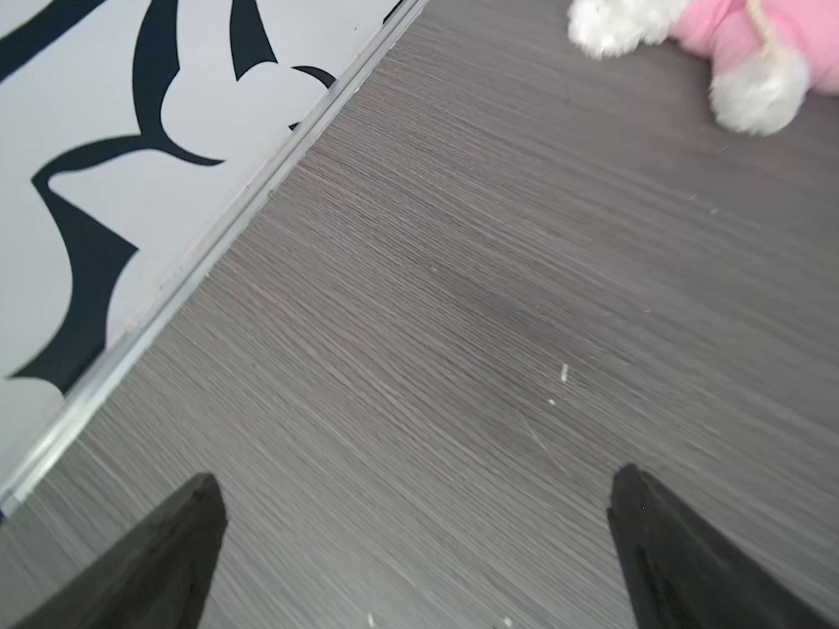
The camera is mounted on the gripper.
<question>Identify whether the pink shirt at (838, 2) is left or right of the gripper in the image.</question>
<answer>Right for the pink shirt at (838, 2).</answer>
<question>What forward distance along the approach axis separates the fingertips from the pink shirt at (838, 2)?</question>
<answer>I'd say 0.228 m.</answer>
